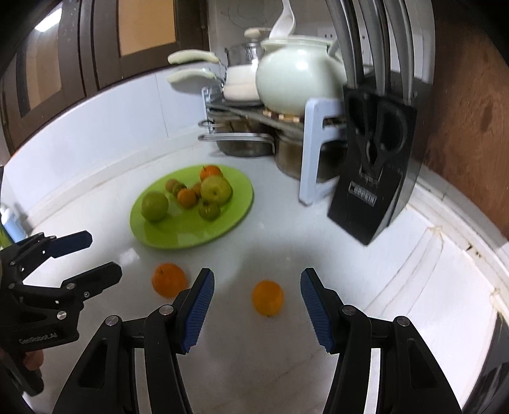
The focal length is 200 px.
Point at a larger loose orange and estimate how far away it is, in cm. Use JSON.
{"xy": [168, 279], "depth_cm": 19.0}
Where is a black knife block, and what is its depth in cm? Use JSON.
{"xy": [386, 187], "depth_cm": 19.2}
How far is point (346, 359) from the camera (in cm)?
4.8
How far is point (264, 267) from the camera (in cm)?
23.7
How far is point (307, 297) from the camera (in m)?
0.103
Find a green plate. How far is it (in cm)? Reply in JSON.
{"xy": [235, 217], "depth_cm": 27.8}
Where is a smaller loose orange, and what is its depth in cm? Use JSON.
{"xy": [268, 297], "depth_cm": 18.1}
